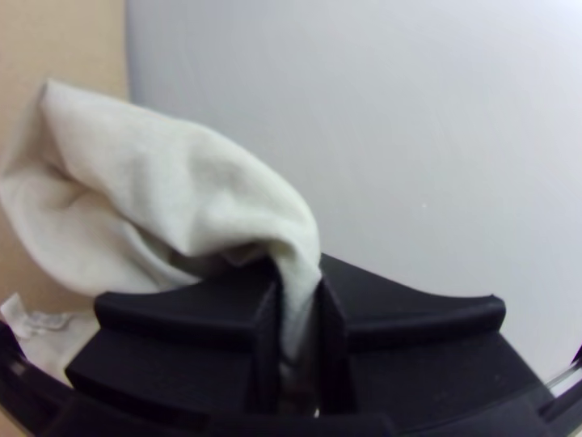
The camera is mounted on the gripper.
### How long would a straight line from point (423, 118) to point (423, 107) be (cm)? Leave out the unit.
1.4

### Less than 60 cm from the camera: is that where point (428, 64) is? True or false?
True

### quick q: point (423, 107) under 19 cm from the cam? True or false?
False

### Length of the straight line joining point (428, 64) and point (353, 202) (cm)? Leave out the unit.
19.6

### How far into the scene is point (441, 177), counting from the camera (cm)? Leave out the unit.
29.0

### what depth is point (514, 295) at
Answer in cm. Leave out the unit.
28.6

